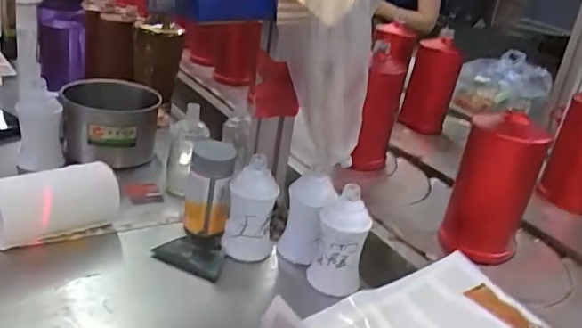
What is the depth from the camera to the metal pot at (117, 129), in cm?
79.1
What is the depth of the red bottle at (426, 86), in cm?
101.4
